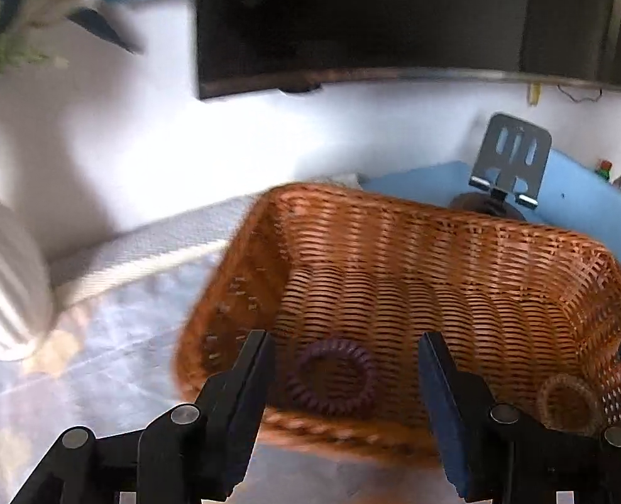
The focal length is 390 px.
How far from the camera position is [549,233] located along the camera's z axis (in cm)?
26.5

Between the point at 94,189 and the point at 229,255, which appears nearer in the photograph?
the point at 229,255

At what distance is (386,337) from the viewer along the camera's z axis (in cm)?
25.4

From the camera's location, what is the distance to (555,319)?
265mm

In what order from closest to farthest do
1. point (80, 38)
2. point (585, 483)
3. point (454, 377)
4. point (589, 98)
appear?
point (585, 483) < point (454, 377) < point (80, 38) < point (589, 98)

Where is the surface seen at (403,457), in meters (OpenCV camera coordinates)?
(0.038, 0.090, 0.148)

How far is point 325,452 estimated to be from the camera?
15.5 centimetres

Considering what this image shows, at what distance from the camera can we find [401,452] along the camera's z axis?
0.492 feet

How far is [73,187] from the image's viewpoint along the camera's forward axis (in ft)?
0.90

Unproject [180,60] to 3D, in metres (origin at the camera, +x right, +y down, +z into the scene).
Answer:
(-0.101, -0.143, 0.257)

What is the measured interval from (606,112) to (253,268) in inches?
33.03

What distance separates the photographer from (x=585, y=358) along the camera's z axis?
229 millimetres

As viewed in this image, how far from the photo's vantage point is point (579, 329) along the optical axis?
24.8cm

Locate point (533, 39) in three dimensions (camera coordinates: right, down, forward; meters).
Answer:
(0.190, -0.186, 0.259)

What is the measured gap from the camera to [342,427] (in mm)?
159

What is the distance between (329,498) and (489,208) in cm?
32.2

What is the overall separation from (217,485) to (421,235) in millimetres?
250

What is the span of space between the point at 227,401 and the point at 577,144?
2.707 feet

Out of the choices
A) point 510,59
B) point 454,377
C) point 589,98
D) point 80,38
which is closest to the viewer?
point 454,377

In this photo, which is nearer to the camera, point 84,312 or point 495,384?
point 495,384

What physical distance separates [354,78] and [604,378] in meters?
0.27

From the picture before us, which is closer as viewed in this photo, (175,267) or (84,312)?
(84,312)

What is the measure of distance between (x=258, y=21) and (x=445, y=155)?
0.36 m
